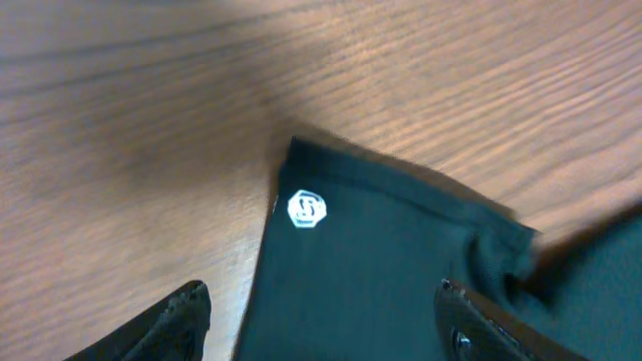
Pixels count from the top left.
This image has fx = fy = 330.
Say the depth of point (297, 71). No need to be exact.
Roughly 17 cm from the viewpoint.

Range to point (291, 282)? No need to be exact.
It's about 17 cm away.

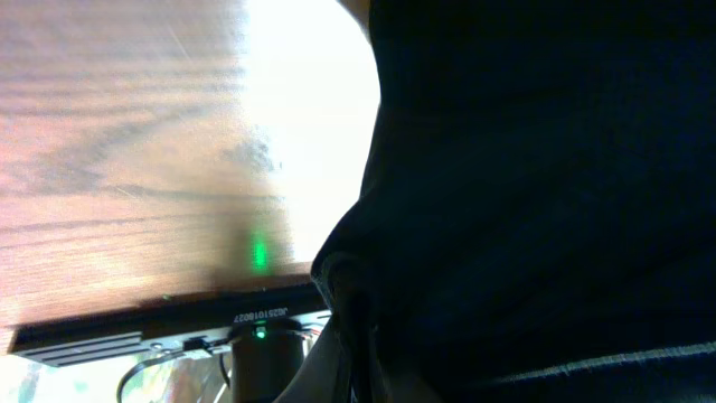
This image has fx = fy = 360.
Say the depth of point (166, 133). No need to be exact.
Roughly 17 cm from the viewpoint.

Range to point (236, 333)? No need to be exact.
It's about 31 cm away.

